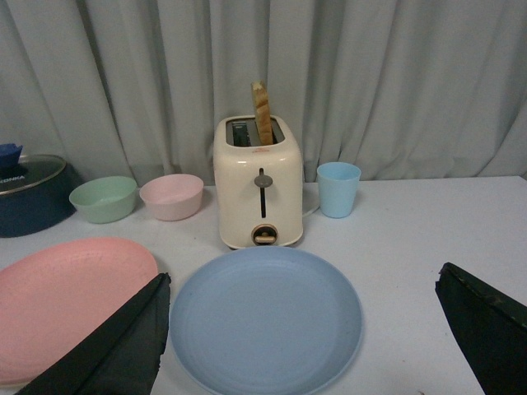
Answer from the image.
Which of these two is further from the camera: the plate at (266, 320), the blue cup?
the blue cup
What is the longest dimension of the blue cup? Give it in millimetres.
~108 mm
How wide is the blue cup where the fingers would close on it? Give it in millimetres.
~66 mm
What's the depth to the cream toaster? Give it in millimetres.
~426 mm
